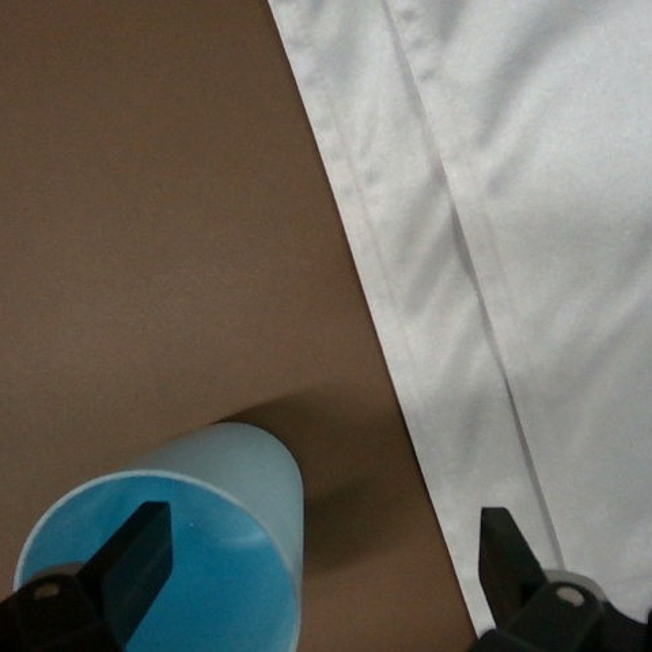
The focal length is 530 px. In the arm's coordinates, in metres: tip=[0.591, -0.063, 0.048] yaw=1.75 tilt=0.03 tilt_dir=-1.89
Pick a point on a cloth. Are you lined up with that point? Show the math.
Cloth: at (560, 175)
Going straight down, the gripper lands at: (338, 472)
Gap right in the image ~ 0.088 m
Gap up in the image ~ 0.118 m
Image right, in the arm's axes = (cos(yaw), sin(yaw)) = (cos(1.75), sin(1.75)) = (-0.178, 0.984)
Image up, in the arm's axes = (-sin(yaw), cos(yaw)) = (-0.984, -0.178)
Move = gap right * image right + gap up * image up = 0.088 * (-0.178, 0.984) + 0.118 * (-0.984, -0.178) = (-0.132, 0.066) m
Target = tip + move = (0.591, -0.063) + (-0.132, 0.066) = (0.459, 0.003) m
Length of the move = sqrt((-0.132)**2 + 0.066**2) = 0.148 m
Lined up (within 0.02 m)? 0.148 >= 0.02, so no
